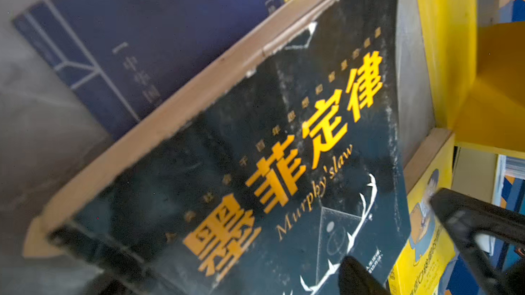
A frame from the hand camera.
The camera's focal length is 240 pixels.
Switching sharp focus from the navy book located at (126,35) to the yellow cartoon book located at (428,252), should the focus distance move nearer or farther? Answer in JSON.
=> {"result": "farther"}
Adding atmospheric haze in post, where far objects fade toward gray, which of the navy book located at (126,35) or the yellow cartoon book located at (428,252) would keep more of its original color? Answer in JSON.
=> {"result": "the navy book"}
If this photo were mirrored horizontally, which would appear on the right, the yellow cartoon book located at (428,252) or the navy book located at (126,35)? Answer in JSON.
=> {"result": "the navy book"}
To touch the yellow cartoon book located at (428,252) and then the navy book located at (126,35), should the gripper travel to the left or right? Answer in JSON.
=> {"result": "left"}
